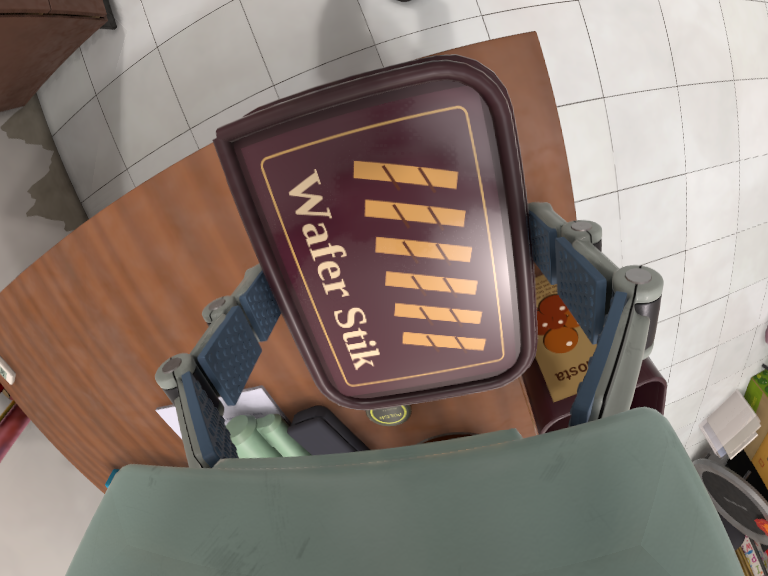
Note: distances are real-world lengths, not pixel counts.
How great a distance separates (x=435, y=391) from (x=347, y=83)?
0.154 m

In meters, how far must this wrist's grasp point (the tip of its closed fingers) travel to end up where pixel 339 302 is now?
0.032

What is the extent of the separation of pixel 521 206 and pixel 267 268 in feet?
0.365

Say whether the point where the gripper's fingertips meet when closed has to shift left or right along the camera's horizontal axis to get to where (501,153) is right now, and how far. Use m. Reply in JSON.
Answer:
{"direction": "right", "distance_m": 0.039}

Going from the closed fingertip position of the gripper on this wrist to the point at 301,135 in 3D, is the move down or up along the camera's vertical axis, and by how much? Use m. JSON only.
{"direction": "up", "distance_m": 0.048}

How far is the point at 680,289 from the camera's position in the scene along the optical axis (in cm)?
118.8

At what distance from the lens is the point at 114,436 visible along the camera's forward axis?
1.800 ft

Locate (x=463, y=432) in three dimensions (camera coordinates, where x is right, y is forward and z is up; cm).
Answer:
(10.5, 46.9, -19.1)

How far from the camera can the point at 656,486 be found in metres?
0.031

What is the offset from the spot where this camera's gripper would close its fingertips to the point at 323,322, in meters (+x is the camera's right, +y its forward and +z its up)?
(-0.035, 0.010, -0.028)

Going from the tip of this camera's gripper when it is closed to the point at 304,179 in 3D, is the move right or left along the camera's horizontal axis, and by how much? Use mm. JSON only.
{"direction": "left", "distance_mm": 38}

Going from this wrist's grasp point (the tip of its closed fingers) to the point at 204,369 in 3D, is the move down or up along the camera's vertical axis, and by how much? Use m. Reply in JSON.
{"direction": "down", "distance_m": 0.040}

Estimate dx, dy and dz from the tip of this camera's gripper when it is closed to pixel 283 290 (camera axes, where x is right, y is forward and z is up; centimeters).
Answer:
(-5.2, -0.1, -1.2)

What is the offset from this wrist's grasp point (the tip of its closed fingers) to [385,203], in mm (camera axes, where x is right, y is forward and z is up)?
(-5, -20, 23)

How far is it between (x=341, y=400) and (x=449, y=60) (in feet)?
0.566

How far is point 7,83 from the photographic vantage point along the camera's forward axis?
0.619 metres

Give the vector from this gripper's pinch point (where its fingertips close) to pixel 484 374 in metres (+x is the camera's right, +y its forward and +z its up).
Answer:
(0.047, 0.022, -0.057)

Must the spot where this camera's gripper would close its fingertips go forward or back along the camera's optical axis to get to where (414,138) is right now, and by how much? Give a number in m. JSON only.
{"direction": "back", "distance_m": 0.034}

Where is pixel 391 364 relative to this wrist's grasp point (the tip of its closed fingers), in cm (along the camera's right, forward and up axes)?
(-0.2, 2.0, -5.0)

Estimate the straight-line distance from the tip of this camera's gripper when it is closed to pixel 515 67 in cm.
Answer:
21.5
